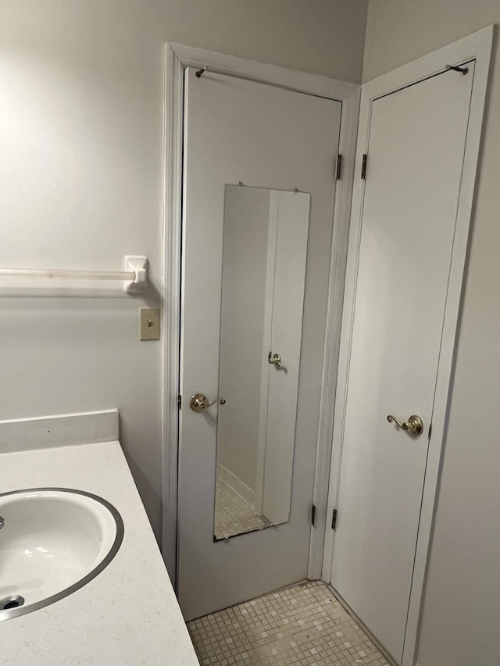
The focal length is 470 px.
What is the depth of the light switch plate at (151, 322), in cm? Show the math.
Endpoints: (149, 307), (149, 341)
Actual size ~ 11.0 cm
Apparent size = 341 - 307 = 34 px
Depth = focal length * actual size / apparent size = 470 * 11.0 / 34 = 152.1 cm
